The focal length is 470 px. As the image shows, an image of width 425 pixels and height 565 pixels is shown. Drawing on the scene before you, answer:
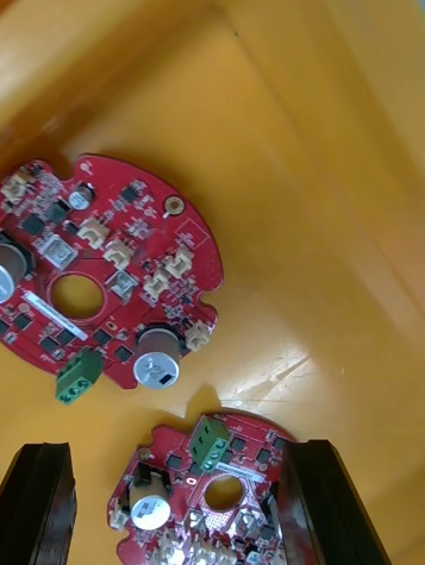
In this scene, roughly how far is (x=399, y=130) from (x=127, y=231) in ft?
0.337

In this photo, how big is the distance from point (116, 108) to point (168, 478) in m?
0.151

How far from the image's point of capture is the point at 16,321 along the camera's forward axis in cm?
17.0

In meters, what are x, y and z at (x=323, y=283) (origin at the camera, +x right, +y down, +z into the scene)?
(0.043, 0.000, 0.189)

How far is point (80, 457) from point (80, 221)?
111 mm

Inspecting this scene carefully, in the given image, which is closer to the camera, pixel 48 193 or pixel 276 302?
pixel 48 193

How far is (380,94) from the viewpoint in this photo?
0.513 feet

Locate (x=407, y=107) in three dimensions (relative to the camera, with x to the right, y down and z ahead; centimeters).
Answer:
(6.7, -6.0, 16.0)

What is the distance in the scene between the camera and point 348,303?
19.4 centimetres

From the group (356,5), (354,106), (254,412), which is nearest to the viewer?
(356,5)

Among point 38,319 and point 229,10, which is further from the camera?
point 38,319

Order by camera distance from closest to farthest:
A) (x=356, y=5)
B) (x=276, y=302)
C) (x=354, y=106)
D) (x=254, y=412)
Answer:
1. (x=356, y=5)
2. (x=354, y=106)
3. (x=276, y=302)
4. (x=254, y=412)

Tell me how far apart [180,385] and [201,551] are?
0.075 meters

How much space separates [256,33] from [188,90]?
0.029 metres

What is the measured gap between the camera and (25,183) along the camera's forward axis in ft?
0.472

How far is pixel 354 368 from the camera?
208 mm

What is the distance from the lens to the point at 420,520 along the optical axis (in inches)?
9.89

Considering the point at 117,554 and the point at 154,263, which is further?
the point at 117,554

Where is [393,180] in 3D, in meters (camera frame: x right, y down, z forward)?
(0.067, -0.038, 0.175)

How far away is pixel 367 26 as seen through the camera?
0.473 feet

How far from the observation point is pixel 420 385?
218 millimetres

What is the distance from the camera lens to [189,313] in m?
0.172

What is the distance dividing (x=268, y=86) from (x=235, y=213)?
0.046 metres
